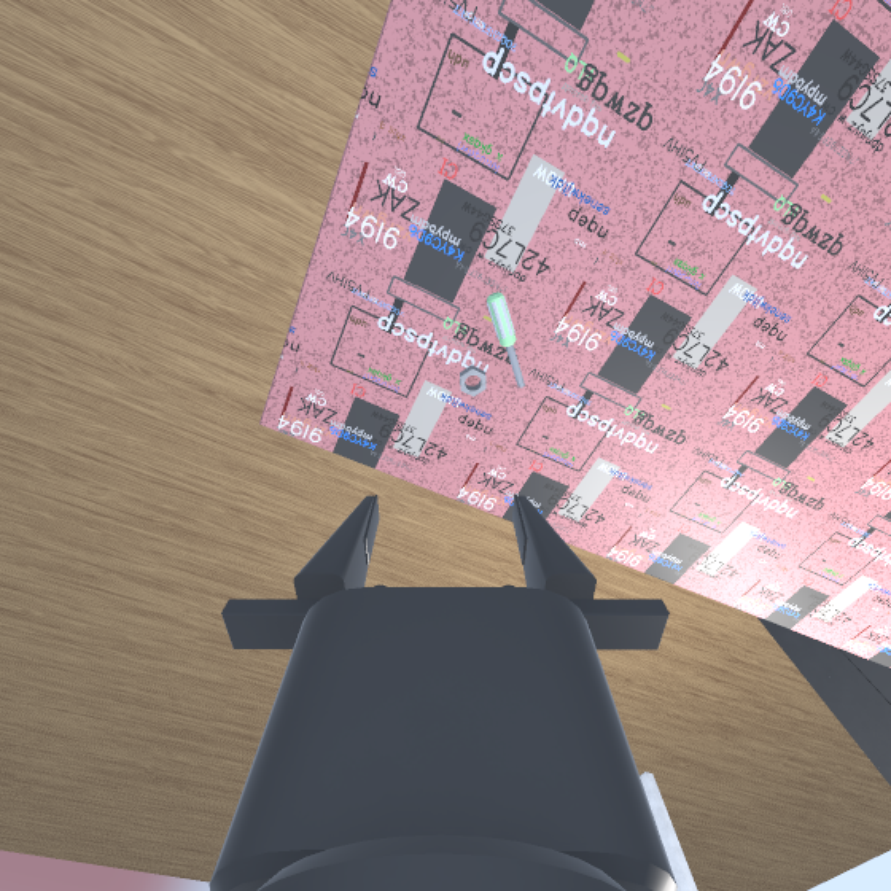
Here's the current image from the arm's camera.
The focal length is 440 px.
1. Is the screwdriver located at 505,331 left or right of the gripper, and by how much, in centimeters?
5.5 centimeters right
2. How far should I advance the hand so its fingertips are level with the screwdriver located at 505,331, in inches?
10.7 inches
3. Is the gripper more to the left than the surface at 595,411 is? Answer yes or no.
yes
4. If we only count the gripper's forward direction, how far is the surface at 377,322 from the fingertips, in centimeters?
28.6 centimeters
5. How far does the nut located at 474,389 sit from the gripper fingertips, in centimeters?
28.6 centimeters
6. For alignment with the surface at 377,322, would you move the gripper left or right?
left
